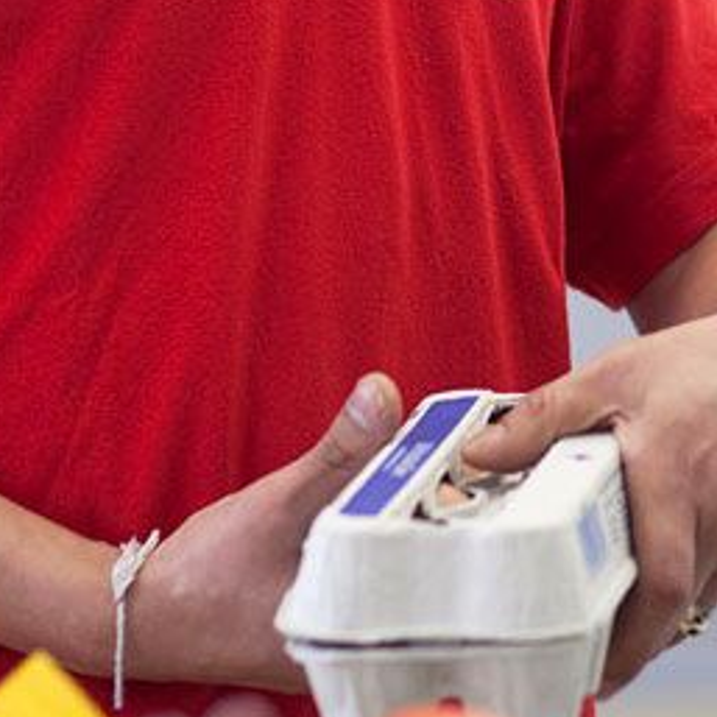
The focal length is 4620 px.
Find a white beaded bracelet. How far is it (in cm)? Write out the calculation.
Location: (121, 598)
Endpoints: (115, 707), (135, 539)
Size in pixels = √((135 − 115)² + (707 − 539)²) = 169 px
Physical size ≈ 6.7 cm
Depth = focal length × physical size ÷ size in pixels = 4620 × 6.7 ÷ 169 = 183.2 cm
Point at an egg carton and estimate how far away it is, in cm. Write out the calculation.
Location: (461, 578)
Endpoints: (297, 659), (623, 497)
Size in pixels = √((623 − 297)² + (659 − 497)²) = 364 px
Physical size ≈ 12.6 cm
Depth = focal length × physical size ÷ size in pixels = 4620 × 12.6 ÷ 364 = 159.9 cm
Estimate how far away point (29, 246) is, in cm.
189.1
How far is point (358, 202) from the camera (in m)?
1.960
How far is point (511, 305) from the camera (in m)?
2.058
